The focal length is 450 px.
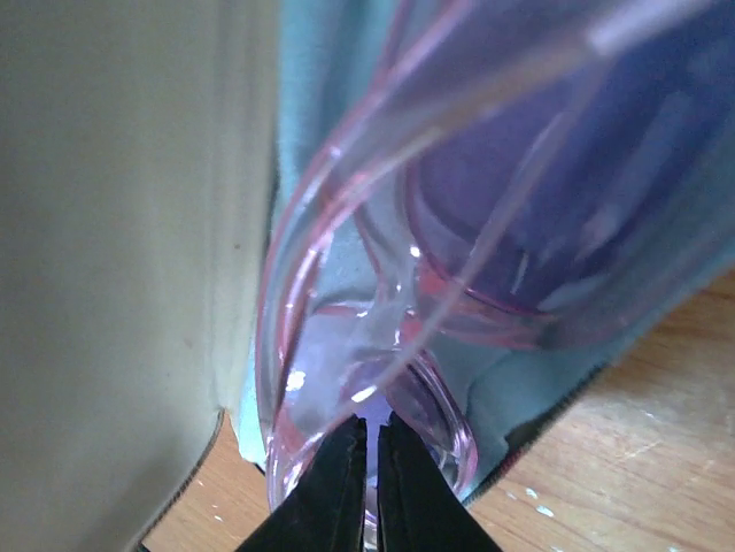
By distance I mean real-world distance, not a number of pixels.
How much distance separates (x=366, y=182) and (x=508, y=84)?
0.030 meters

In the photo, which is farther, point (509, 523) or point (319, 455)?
point (509, 523)

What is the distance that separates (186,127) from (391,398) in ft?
0.254

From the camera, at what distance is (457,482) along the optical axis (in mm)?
98

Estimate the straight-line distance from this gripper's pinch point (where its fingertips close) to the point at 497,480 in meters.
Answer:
0.034

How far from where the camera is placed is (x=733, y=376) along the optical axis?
0.067 metres

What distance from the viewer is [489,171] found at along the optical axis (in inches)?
2.85

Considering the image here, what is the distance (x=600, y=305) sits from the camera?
0.073 meters

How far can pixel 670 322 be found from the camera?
6.8cm

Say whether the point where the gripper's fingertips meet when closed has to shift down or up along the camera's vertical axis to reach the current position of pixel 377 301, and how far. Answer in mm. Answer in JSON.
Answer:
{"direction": "up", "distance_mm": 27}

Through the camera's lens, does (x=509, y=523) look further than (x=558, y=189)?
Yes

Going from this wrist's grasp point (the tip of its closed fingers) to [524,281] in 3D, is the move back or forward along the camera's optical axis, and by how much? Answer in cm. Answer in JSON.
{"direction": "back", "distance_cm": 1.8}

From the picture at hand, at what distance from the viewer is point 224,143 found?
102mm

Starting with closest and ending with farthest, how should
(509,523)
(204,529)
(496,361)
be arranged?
(496,361)
(509,523)
(204,529)

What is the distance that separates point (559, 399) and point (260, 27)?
0.291 ft

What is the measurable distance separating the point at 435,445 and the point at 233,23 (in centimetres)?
9.2

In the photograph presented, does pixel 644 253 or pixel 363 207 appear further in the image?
pixel 363 207

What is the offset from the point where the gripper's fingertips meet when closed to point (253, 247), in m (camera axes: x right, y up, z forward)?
(-0.030, 0.039, 0.016)

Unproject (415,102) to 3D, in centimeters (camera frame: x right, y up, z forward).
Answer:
(0.8, 2.8, 7.3)

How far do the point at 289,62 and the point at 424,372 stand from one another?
0.213 feet

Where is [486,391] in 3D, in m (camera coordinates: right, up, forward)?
(0.024, -0.024, 0.090)

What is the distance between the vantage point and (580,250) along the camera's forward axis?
0.071m

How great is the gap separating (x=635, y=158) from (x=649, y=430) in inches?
1.91

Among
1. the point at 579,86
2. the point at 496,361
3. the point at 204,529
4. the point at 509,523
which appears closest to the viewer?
the point at 579,86

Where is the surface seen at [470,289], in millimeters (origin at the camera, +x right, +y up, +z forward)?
(19, -3, 83)

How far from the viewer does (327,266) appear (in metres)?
0.097

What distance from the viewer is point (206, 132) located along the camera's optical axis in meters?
0.103
